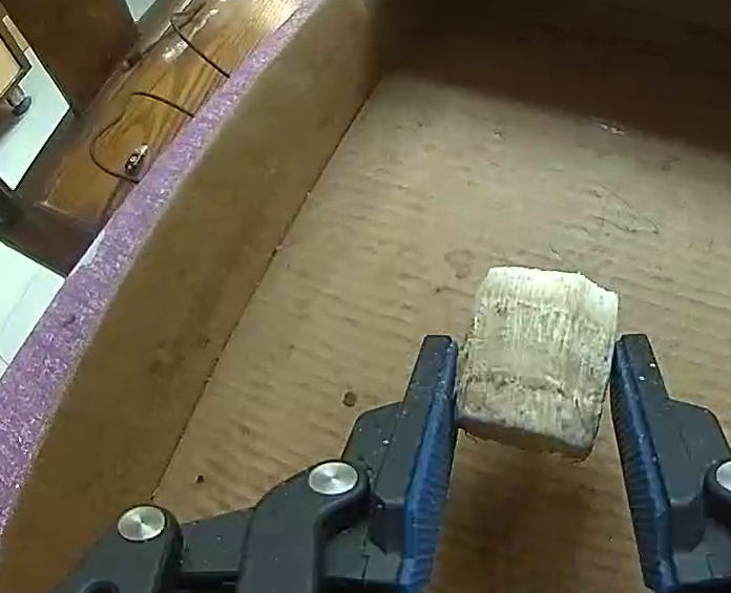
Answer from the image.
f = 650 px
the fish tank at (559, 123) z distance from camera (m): Not in the image
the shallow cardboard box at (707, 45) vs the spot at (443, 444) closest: spot at (443, 444)
